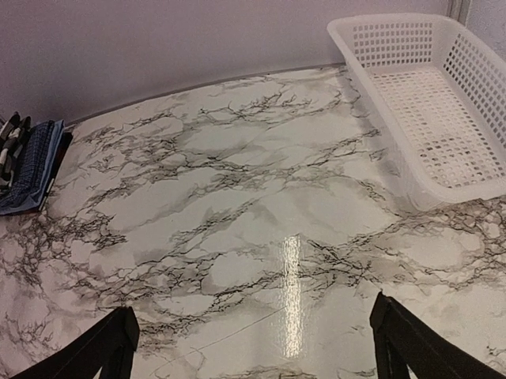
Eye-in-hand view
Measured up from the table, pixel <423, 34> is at 7.2 centimeters.
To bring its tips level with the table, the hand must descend 20.0 centimeters.
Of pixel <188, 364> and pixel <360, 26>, pixel <188, 364> is lower.
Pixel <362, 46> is 5.9 centimeters above the table.
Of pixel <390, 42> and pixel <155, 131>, pixel <155, 131> is lower.
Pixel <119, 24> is 17.7 centimeters above the table.
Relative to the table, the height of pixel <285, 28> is 8.1 centimeters.
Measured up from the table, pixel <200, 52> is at 6.6 centimeters.
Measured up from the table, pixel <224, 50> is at 5.8 centimeters.
